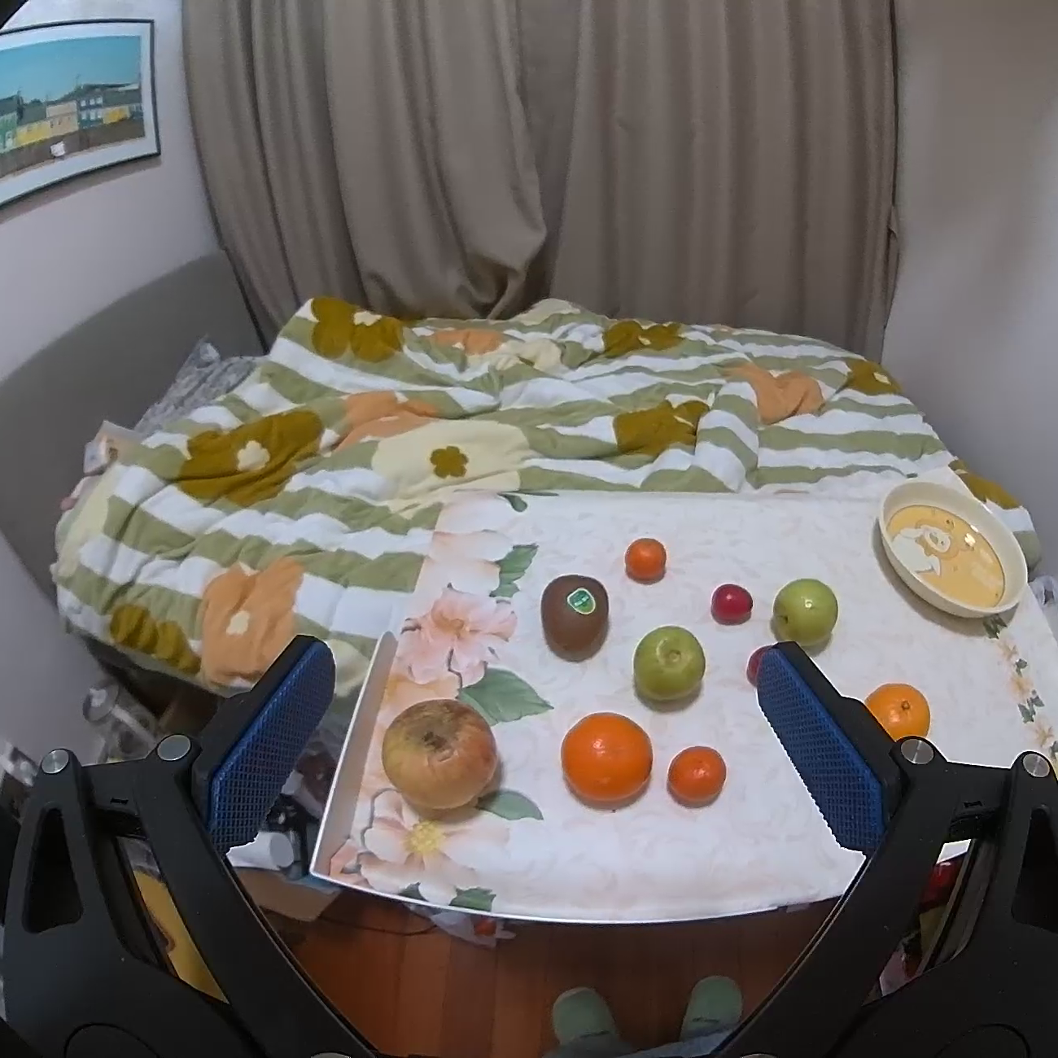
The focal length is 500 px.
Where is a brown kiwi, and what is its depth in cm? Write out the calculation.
Location: (574, 617)
Endpoints: (541, 618), (609, 618)
Size in the image = 609 − 541 = 68 px
True size ≈ 5.1 cm
Depth = focal length × true size / size in the image = 500 × 5.1 / 68 = 37.5 cm
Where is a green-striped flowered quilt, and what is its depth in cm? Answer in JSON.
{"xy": [471, 440], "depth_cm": 88.9}
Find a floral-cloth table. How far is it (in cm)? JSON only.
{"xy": [715, 855], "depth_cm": 24.5}
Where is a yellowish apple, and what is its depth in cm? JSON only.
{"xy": [440, 755], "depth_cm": 25.7}
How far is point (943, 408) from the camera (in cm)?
102.7
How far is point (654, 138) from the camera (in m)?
1.135
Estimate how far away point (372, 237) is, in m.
1.265
